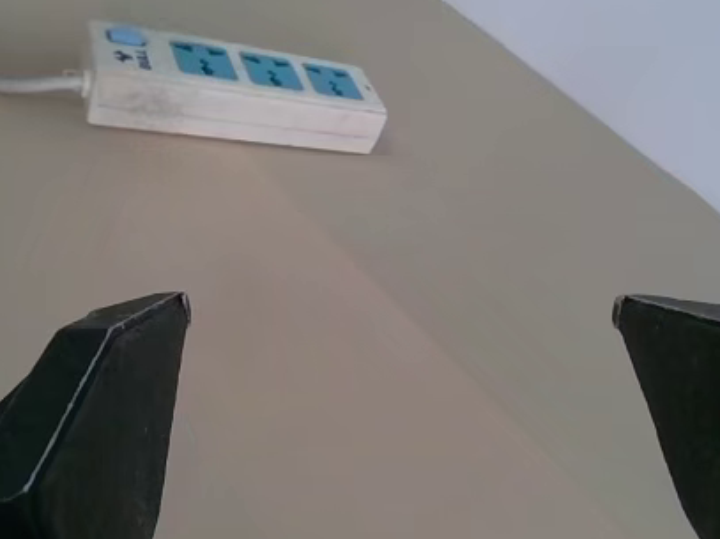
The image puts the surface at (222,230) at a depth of 352 millimetres.
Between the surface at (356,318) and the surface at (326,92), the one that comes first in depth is the surface at (356,318).
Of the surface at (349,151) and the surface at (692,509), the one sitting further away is the surface at (349,151).
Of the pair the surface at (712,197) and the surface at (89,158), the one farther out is the surface at (712,197).
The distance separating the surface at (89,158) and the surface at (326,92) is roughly 140 millimetres.
